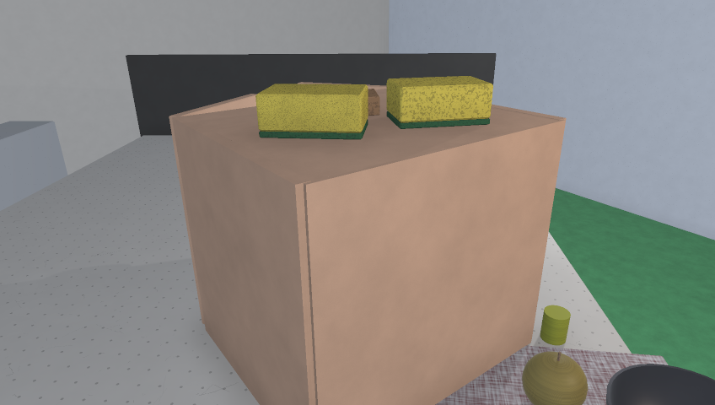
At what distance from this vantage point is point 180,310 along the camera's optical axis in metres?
0.691

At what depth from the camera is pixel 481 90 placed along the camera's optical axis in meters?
0.476

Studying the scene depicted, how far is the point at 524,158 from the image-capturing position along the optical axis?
19.03 inches

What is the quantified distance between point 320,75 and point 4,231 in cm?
93.4

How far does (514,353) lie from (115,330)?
0.526 m

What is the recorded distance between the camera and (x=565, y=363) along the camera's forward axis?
496 mm

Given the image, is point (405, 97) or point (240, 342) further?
point (240, 342)

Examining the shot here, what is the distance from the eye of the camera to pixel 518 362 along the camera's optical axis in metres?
0.584

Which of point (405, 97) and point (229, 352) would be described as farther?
point (229, 352)

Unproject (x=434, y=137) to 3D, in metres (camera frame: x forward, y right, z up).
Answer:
(0.449, 0.072, 0.061)

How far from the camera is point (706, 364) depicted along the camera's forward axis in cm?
175.1

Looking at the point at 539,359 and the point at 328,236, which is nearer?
the point at 328,236

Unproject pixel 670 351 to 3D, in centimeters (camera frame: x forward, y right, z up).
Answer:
(182.1, 118.5, -56.3)

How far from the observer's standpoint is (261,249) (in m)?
0.412

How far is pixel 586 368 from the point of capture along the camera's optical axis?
0.573 meters

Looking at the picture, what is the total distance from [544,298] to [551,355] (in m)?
0.216

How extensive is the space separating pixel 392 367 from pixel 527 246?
0.207m

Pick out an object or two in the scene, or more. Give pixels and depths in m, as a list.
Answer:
- sponge (438, 101): 0.473 m
- cylinder (555, 325): 0.602 m
